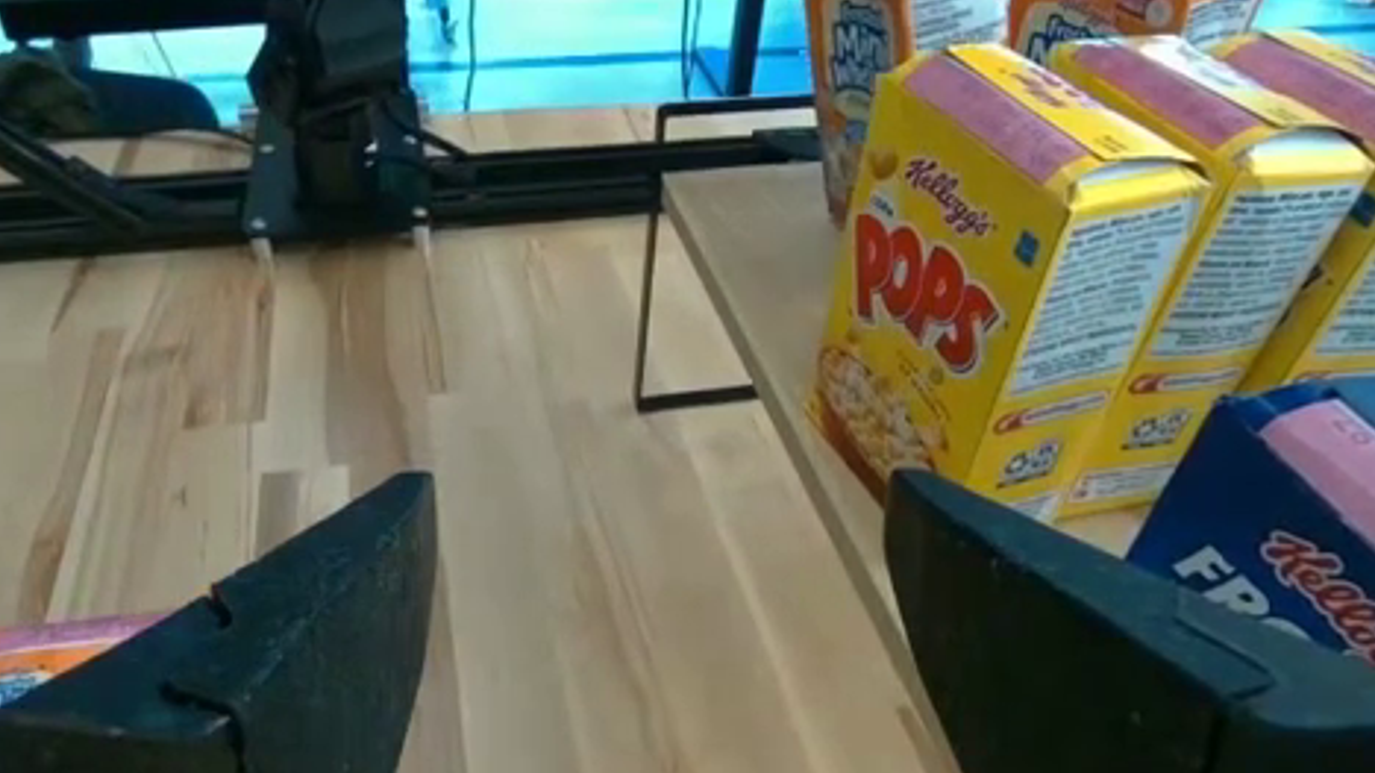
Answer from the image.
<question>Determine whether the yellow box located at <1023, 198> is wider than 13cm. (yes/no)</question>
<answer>No.</answer>
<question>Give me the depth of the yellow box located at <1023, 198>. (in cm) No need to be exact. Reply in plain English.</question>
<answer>Looking through the camera, the yellow box located at <1023, 198> is about 21cm away.</answer>
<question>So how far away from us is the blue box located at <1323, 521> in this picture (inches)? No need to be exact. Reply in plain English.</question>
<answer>Looking through the camera, the blue box located at <1323, 521> is about 5in away.</answer>
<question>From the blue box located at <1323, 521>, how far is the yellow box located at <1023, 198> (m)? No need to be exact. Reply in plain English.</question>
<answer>The vector from the blue box located at <1323, 521> to the yellow box located at <1023, 198> has a length of 0.10m.</answer>
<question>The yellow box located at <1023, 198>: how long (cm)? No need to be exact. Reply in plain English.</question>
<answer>The longest visible dimension of the yellow box located at <1023, 198> is 12cm.</answer>
